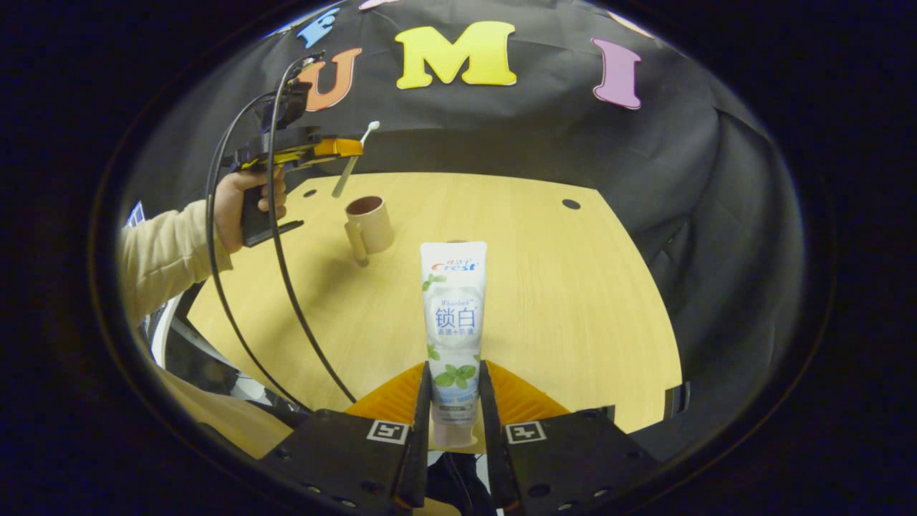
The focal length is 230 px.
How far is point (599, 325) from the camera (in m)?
0.311
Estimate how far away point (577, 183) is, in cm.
60.8
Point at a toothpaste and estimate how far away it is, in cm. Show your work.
Pixel: (453, 316)
Edges: (427, 345), (481, 345)
Span in the image = 481 - 427 = 54 px
Actual span: about 2.9 cm
Depth = focal length * actual span / span in the image = 230 * 2.9 / 54 = 12.4 cm
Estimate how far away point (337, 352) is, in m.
0.286
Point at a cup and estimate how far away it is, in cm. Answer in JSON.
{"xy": [370, 221], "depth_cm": 38.5}
